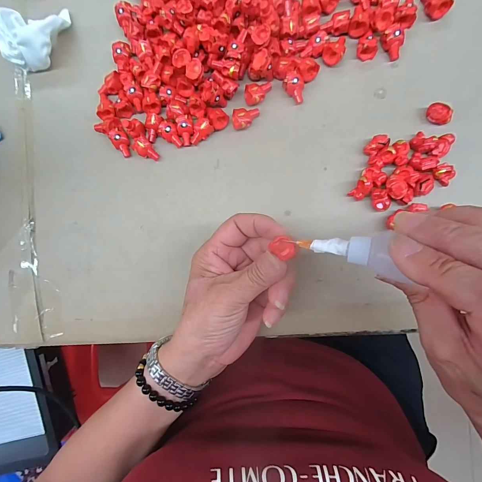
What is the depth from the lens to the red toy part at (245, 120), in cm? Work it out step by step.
Edges: (231, 116), (259, 116)
True size across the view ≈ 2.5 cm
Size in the image = 259 − 231 = 28 px
Focal length ≈ 280 px
Distance from the camera = focal length × true size ÷ size in the image = 280 × 2.5 ÷ 28 = 25.0 cm
